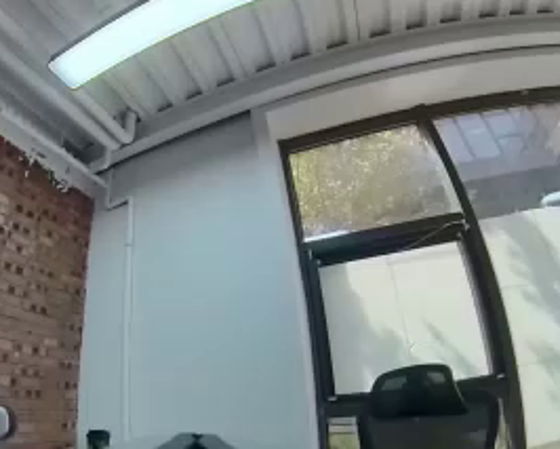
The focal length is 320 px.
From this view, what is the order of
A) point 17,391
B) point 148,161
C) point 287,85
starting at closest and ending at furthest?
point 17,391 < point 287,85 < point 148,161

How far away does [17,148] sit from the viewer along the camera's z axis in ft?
4.92

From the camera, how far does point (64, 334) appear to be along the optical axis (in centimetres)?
149.9

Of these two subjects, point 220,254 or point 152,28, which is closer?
point 152,28

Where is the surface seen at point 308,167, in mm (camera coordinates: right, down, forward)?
(186, -366, 2120)

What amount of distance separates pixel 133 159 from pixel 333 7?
1.63 m

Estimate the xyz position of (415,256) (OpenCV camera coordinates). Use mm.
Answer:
(740, 155, 1742)

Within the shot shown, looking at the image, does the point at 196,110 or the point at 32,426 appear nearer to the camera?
the point at 32,426

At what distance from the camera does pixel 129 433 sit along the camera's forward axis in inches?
50.86

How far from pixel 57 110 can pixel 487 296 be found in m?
2.81

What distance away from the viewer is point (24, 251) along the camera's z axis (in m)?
1.39

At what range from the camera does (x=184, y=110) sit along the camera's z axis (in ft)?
6.72

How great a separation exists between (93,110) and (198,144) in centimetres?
69.1

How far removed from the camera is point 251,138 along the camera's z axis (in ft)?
6.40

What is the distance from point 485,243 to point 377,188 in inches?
25.99

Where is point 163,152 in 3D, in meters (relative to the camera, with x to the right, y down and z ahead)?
(-0.785, -0.516, 2.116)

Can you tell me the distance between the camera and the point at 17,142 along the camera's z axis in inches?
59.16

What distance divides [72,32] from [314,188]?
66.79 inches

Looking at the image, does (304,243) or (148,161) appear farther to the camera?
(148,161)

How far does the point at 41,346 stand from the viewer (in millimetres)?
1314

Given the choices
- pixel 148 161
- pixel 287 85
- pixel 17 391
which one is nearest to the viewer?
pixel 17 391

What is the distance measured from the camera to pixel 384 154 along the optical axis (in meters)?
2.04

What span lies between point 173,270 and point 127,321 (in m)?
0.40
